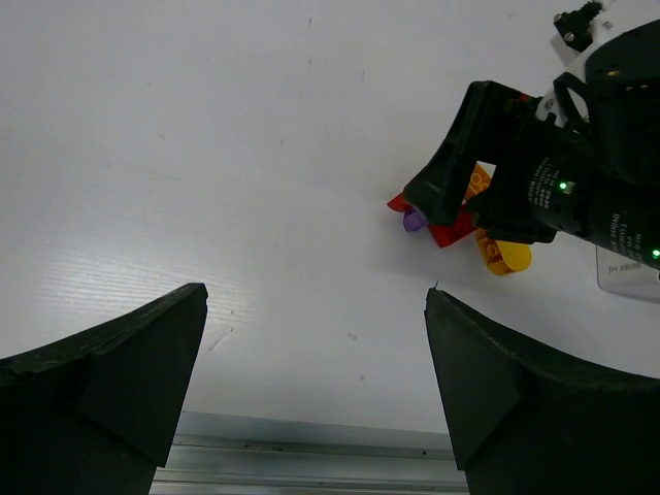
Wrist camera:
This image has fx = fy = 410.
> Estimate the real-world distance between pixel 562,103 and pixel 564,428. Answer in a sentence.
My estimate is 25.4 cm.
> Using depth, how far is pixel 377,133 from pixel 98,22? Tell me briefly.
Around 30.5 cm, point to point.
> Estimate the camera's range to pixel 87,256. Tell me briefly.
Depth: 34.9 cm.
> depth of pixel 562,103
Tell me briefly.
Somewhere near 25.5 cm.
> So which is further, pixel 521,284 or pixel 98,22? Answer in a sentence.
The farther one is pixel 521,284.
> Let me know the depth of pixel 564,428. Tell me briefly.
About 6.2 cm.
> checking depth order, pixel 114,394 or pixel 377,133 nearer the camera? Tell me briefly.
Going with pixel 114,394.
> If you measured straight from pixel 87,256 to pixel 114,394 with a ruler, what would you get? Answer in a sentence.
I'd say 31.0 cm.
